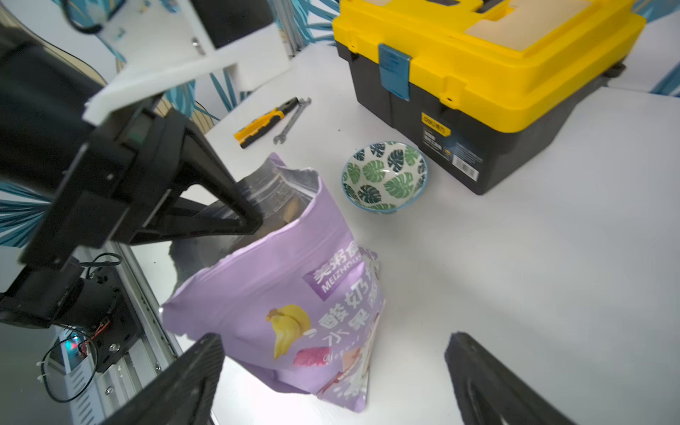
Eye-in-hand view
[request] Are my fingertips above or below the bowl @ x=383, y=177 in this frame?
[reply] below
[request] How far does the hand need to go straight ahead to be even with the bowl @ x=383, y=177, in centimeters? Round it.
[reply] roughly 32 centimeters
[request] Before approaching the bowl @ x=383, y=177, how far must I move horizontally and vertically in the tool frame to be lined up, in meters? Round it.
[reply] 0.08 meters to the right, 0.05 meters down
